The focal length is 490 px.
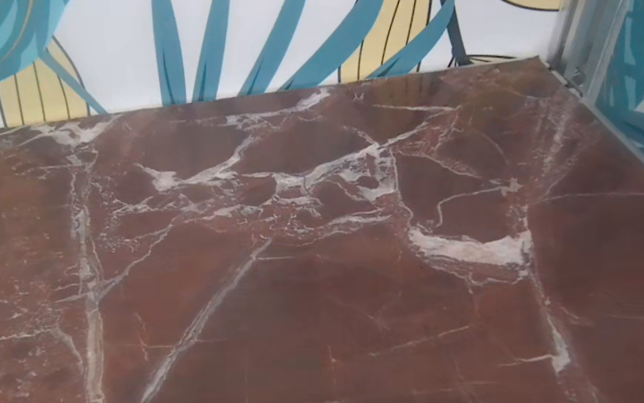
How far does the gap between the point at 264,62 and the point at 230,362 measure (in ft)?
0.93

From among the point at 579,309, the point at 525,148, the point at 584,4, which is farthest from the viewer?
the point at 584,4

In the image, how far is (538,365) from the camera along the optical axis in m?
0.23

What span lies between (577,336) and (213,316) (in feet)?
0.58

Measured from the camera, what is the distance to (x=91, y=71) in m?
0.42

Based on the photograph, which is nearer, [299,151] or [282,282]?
[282,282]

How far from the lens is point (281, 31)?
43.4cm

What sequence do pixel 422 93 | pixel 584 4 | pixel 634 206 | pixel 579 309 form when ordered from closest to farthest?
1. pixel 579 309
2. pixel 634 206
3. pixel 422 93
4. pixel 584 4

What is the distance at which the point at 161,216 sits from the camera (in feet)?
1.01

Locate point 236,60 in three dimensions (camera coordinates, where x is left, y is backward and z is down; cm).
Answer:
(7.6, -43.9, -11.1)

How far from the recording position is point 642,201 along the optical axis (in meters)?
0.31

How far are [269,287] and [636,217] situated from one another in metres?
0.21

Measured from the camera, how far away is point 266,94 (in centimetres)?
41.7

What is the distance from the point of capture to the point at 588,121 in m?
0.37

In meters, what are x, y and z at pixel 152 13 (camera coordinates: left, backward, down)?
(0.138, -0.408, -0.138)

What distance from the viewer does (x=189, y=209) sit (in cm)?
31.3

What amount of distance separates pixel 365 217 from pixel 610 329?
135mm

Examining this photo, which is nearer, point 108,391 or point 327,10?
point 108,391

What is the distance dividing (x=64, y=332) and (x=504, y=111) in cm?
32.4

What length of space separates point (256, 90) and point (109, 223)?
7.79 inches

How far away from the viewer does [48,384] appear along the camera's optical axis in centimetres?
21.9

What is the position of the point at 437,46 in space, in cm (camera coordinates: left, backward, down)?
(-9.9, -46.8, -12.5)
